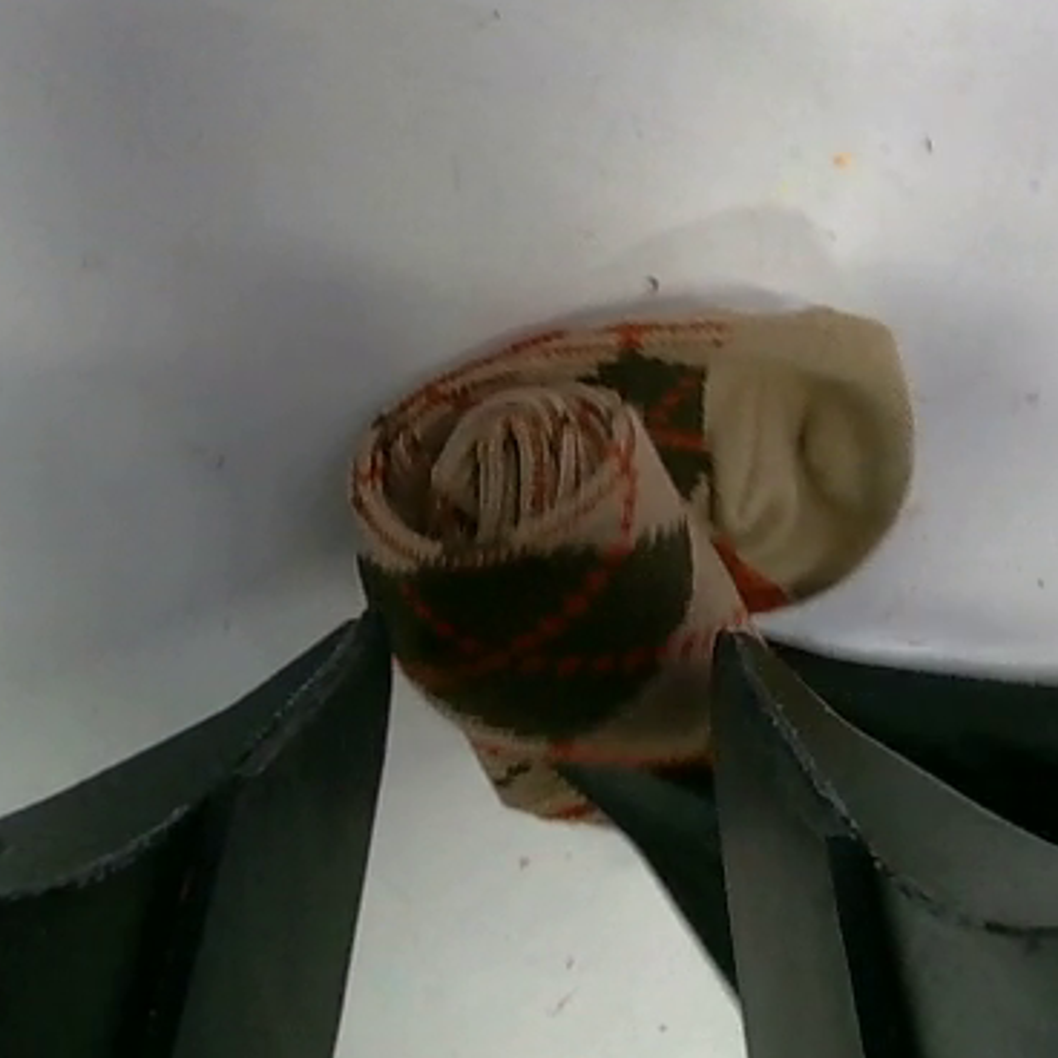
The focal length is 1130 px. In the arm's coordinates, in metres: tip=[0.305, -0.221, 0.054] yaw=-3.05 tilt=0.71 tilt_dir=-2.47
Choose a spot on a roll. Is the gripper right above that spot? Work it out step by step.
Roll: at (541, 553)
Spot straight below the gripper: (396, 512)
Gap right in the picture ~ 0.000 m
Gap up in the picture ~ 0.014 m (measured in the arm's xy plane; from this camera angle, the point appears below the landing spot)
Picture right, in the arm's axes = (cos(yaw), sin(yaw)) = (cos(-3.05), sin(-3.05)) = (-0.996, -0.091)
Picture up, in the arm's axes = (-sin(yaw), cos(yaw)) = (0.091, -0.996)
Move = gap right * picture right + gap up * picture up = 0.000 * (-0.996, -0.091) + 0.014 * (0.091, -0.996) = (0.001, -0.014) m
Target = tip + move = (0.305, -0.221) + (0.001, -0.014) = (0.306, -0.235) m
Length of the move = sqrt(0.001**2 + (-0.014)**2) = 0.014 m
Lined up (within 0.02 m)? 0.014 < 0.02, so yes
